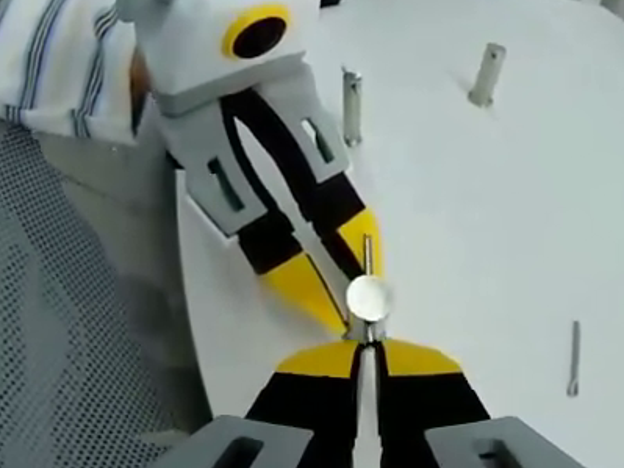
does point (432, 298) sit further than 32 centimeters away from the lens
no
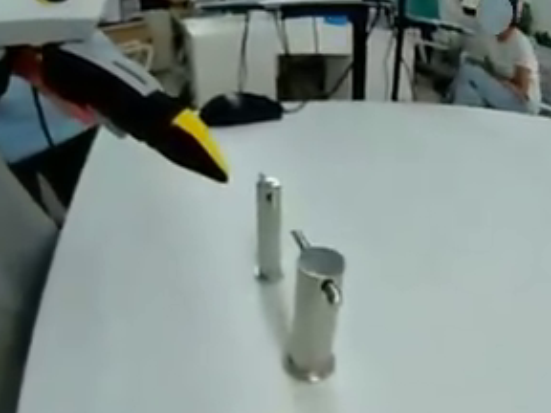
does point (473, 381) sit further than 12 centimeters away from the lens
yes
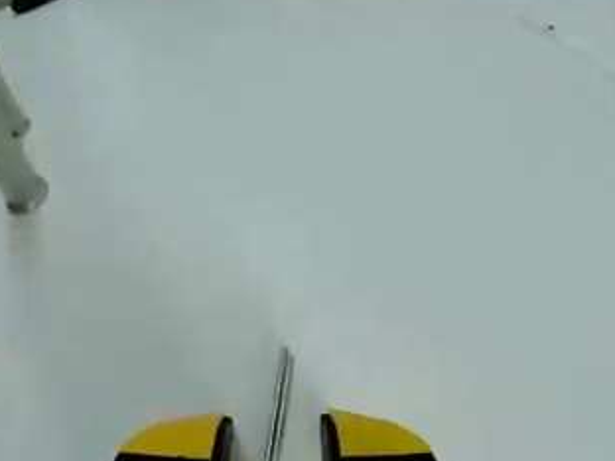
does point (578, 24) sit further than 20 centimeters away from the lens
yes
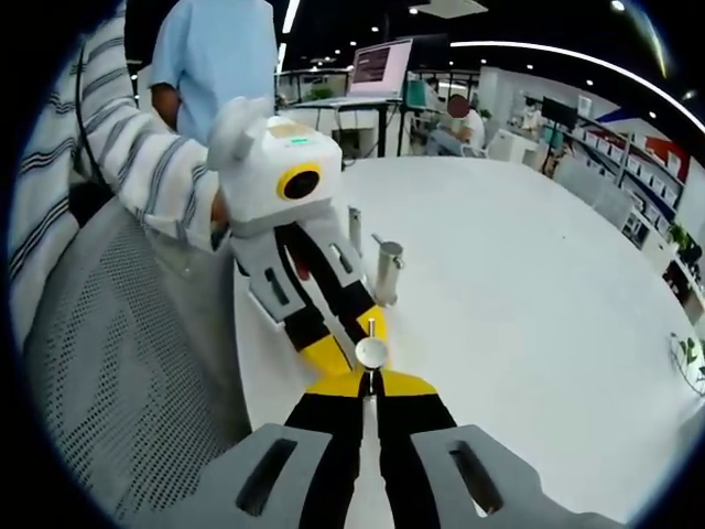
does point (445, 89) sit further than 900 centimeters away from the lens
no
